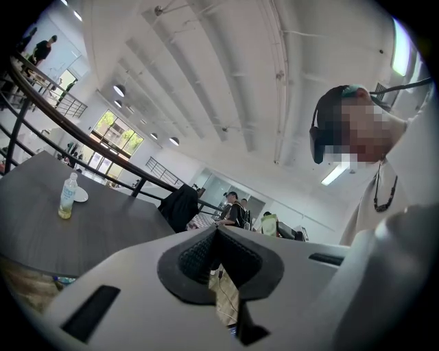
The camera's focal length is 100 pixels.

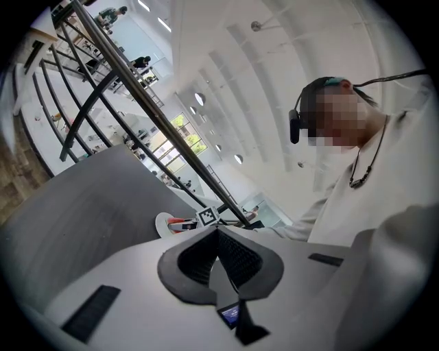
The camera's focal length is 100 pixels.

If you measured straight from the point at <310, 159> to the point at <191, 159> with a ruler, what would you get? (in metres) 3.14
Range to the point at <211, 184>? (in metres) 0.75
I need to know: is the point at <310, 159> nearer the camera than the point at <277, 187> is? yes
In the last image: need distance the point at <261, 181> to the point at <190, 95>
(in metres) 5.74
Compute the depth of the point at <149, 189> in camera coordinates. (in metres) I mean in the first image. 2.06
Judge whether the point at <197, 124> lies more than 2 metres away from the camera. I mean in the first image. yes
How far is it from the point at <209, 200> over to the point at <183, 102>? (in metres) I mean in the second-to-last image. 4.25
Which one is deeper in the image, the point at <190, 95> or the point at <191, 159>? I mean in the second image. point at <190, 95>
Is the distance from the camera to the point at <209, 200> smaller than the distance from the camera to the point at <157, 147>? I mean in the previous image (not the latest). yes
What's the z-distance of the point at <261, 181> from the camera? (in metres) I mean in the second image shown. 4.28
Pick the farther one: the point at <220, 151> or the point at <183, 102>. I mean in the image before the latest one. point at <220, 151>
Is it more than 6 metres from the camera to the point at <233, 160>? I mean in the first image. no
